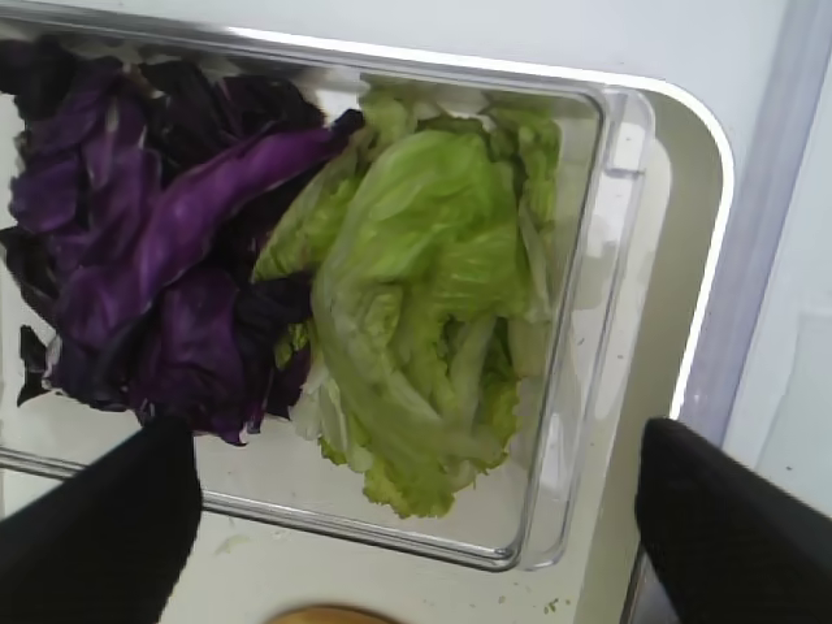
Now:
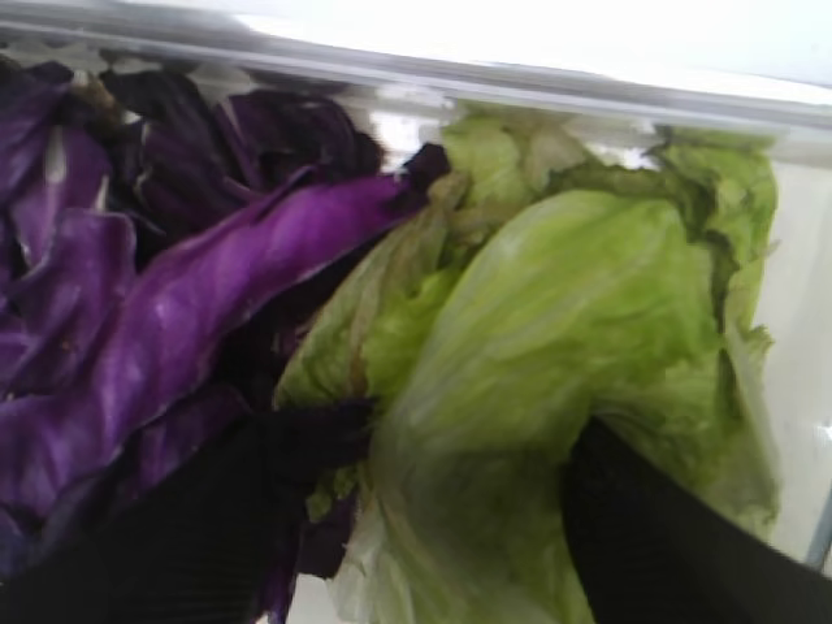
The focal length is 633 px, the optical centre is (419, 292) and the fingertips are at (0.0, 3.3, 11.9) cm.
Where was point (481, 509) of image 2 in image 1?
[377, 326]
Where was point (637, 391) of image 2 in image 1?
[462, 246]
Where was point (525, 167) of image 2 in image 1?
[409, 122]
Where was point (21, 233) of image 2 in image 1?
[89, 164]
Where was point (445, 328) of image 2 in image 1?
[351, 211]
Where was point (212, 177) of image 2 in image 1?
[212, 130]
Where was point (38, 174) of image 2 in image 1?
[101, 125]
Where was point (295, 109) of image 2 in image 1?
[265, 87]
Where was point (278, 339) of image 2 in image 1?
[254, 242]
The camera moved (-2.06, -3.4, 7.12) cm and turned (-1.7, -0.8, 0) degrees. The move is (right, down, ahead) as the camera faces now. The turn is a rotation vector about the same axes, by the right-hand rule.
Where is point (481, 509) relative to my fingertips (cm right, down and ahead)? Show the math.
Match in image 1: (377, 326)
Lens distortion: small
With the camera's turn undone = (377, 326) rotated by (1.7, 0.8, 0) degrees = (386, 307)
Parallax in y = 307 - 509 = -202 px
Pixels from centre = 307 - 292 = 15 px
Depth = (focal length · move down - pixels from centre · move ahead) / parallax = (633 · (-3.4) - 15 · 7.12) / (-202) = (-2152.2 - 106.8) / (-202) = -2259 / (-202) = 11.2 cm
Right of the camera = (x - centre x) · depth / focal length = (481 - 419) · 11.2 / 633 = 1.1 cm
Down from the camera = (y - centre y) · depth / focal length = (509 - 292) · 11.2 / 633 = 3.8 cm
From the fingertips = (right, down, depth) - fingertips = (1.1, 3.8, 11.2) - (0.0, 3.3, 11.9) = (1.1, 0.5, -0.7) cm
Would the fingertips close on that exact spot? yes
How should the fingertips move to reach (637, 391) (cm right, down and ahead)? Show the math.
Match in image 1: (462, 246)
Lens distortion: small
With the camera's turn undone = (462, 246) rotated by (1.7, 0.8, 0) degrees = (471, 227)
Parallax in x = 471 - 637 = -166 px
Pixels from centre = 471 - 419 = 52 px
Depth = (focal length · move right - pixels from centre · move ahead) / parallax = (633 · (-2.06) - 52 · 7.12) / (-166) = (-1303.98 - 370.24) / (-166) = -1674.22 / (-166) = 10.1 cm
Right of the camera = (x - centre x) · depth / focal length = (637 - 419) · 10.1 / 633 = 3.5 cm
Down from the camera = (y - centre y) · depth / focal length = (391 - 292) · 10.1 / 633 = 1.6 cm
From the fingertips = (right, down, depth) - fingertips = (3.5, 1.6, 10.1) - (0.0, 3.3, 11.9) = (3.5, -1.7, -1.8) cm
Would the fingertips close on that exact spot? no
